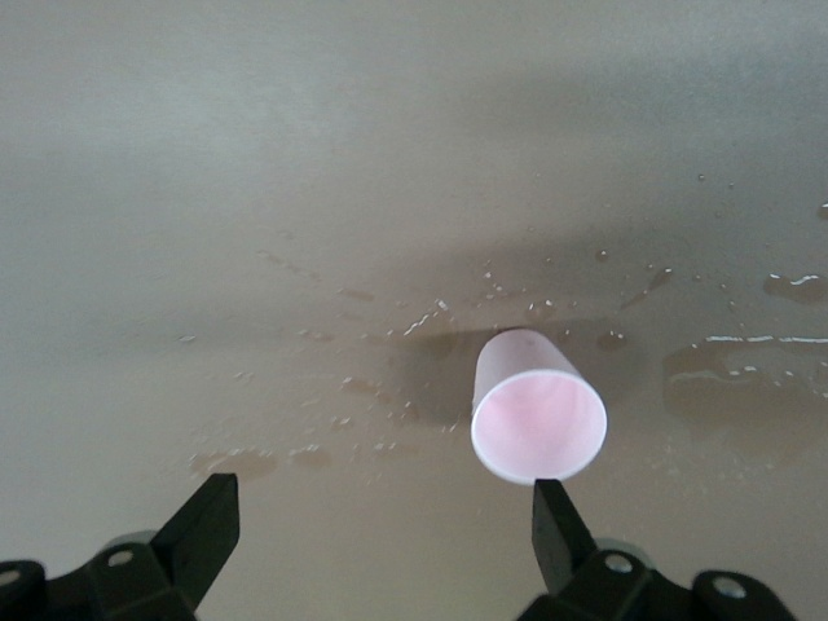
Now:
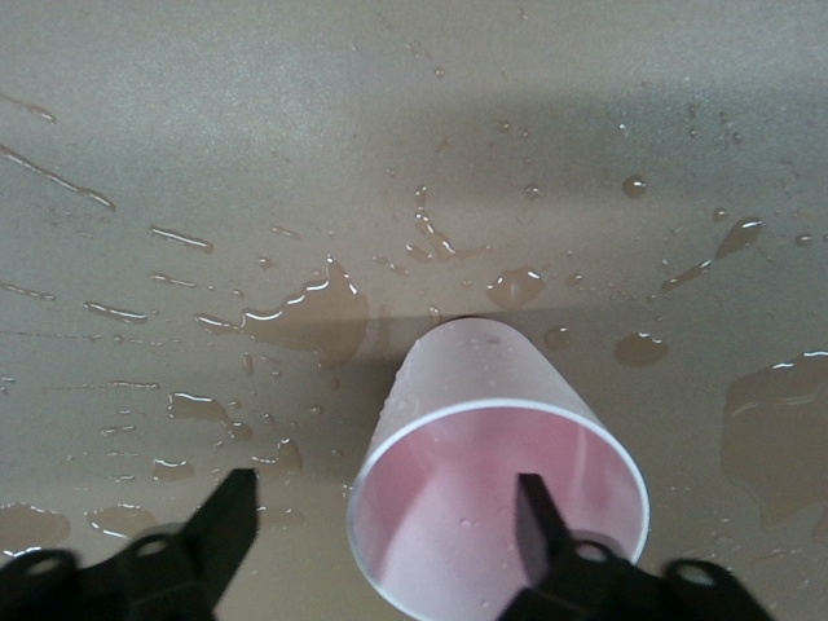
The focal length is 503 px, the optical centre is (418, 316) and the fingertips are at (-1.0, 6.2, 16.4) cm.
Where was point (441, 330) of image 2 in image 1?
[500, 336]
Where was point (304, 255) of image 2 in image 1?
[422, 299]
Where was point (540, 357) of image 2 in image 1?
[555, 350]
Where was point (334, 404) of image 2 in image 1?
[438, 380]
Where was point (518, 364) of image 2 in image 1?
[544, 355]
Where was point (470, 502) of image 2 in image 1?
[521, 428]
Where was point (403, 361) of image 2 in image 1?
[479, 355]
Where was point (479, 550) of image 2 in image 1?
[529, 449]
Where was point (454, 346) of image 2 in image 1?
[509, 346]
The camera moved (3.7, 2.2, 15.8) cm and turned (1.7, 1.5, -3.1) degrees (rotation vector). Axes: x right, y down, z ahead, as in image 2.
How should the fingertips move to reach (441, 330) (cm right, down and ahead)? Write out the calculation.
In image 1: (500, 336)
Lens distortion: small
With the camera's turn undone = (500, 336) rotated by (-1.7, -1.5, 3.1) degrees = (485, 355)
Disparity in x = 485 − 441 = 44 px
Pixels from centre = 485 − 418 = 67 px
Depth = (focal length × move right − pixels from centre × move ahead) ÷ disparity = (503 × 3.7 − 67 × 15.8) ÷ 44 = (1861.1 − 1058.6) ÷ 44 = 802.5 ÷ 44 = 18.2 cm
Right of the camera = (x − centre x) × depth ÷ focal length = (441 − 418) × 18.2 ÷ 503 = 0.8 cm
Down from the camera = (y − centre y) × depth ÷ focal length = (330 − 316) × 18.2 ÷ 503 = 0.5 cm
Offset = (right, down, depth) − fingertips = (0.8, 0.5, 18.2) − (-1.0, 6.2, 16.4) = (1.8, -5.7, 1.8) cm
If I closed now, would that point be between the fingertips? no
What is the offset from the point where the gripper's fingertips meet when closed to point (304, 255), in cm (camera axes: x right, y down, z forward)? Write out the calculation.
In image 1: (422, 299)
Lens distortion: small
With the camera's turn undone = (422, 299) rotated by (-1.7, -1.5, 3.1) degrees = (409, 314)
Disparity in x = 409 − 304 = 105 px
Pixels from centre = 409 − 418 = -9 px
Depth = (focal length × move right − pixels from centre × move ahead) ÷ disparity = (503 × 3.7 − (-9) × 15.8) ÷ 105 = (1861.1 − (-142.2)) ÷ 105 = 2003.3 ÷ 105 = 19.1 cm
Right of the camera = (x − centre x) × depth ÷ focal length = (304 − 418) × 19.1 ÷ 503 = -4.3 cm
Down from the camera = (y − centre y) × depth ÷ focal length = (255 − 316) × 19.1 ÷ 503 = -2.3 cm
Offset = (right, down, depth) − fingertips = (-4.3, -2.3, 19.1) − (-1.0, 6.2, 16.4) = (-3.3, -8.5, 2.7) cm
If I closed now, would that point be between the fingertips? no
